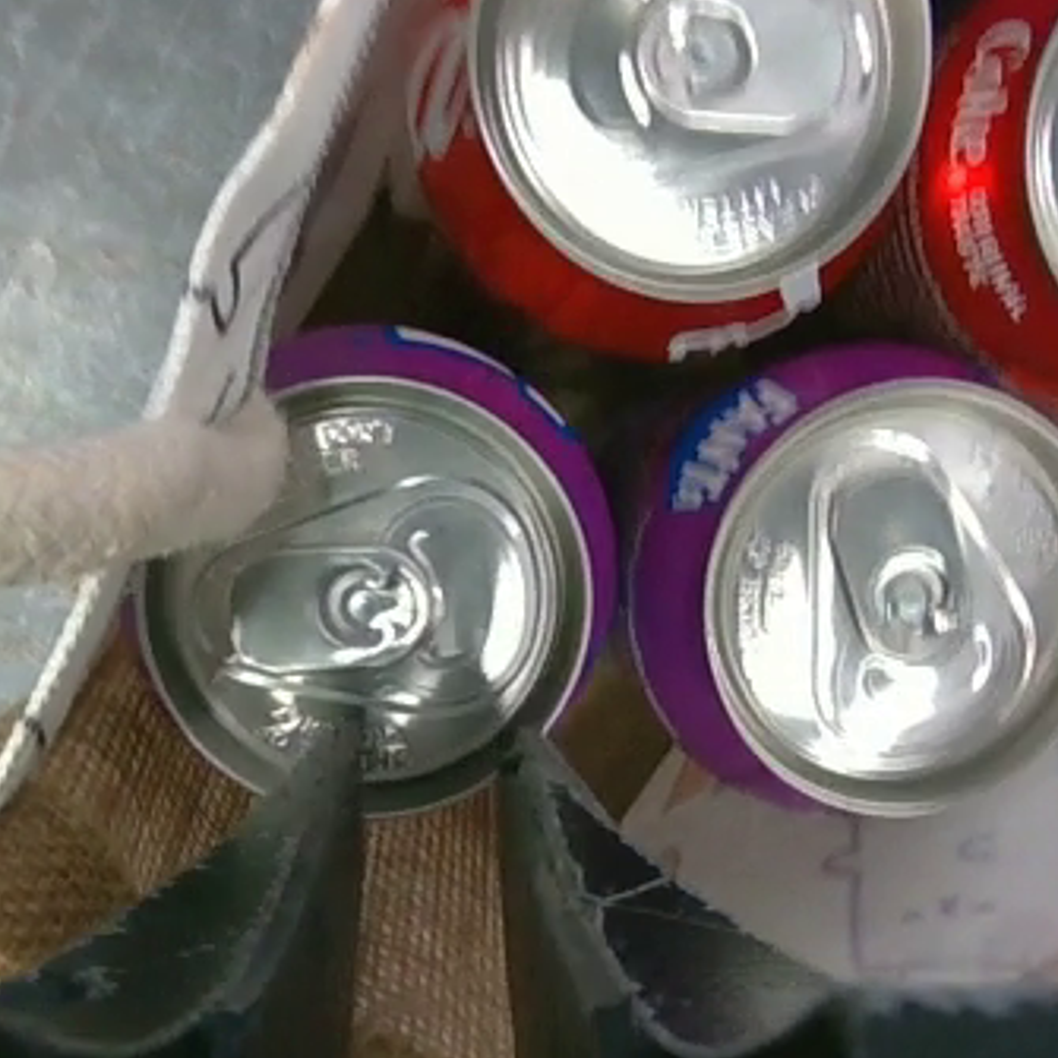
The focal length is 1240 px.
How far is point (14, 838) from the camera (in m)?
0.17
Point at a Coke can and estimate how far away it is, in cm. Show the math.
Location: (671, 74)
Endpoints: (408, 116), (917, 116)
Size in the image = 917 - 408 = 509 px
Actual size: about 6.0 cm
Distance = focal length * actual size / size in the image = 1240 * 6.0 / 509 = 14.6 cm
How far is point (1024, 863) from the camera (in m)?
0.17
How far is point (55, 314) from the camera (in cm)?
24.6
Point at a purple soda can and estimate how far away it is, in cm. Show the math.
Location: (873, 589)
Endpoints: (842, 808), (905, 348)
Size in the image = sqrt((905 - 842)^2 + (808 - 348)^2) = 464 px
Actual size: about 5.8 cm
Distance = focal length * actual size / size in the image = 1240 * 5.8 / 464 = 15.5 cm
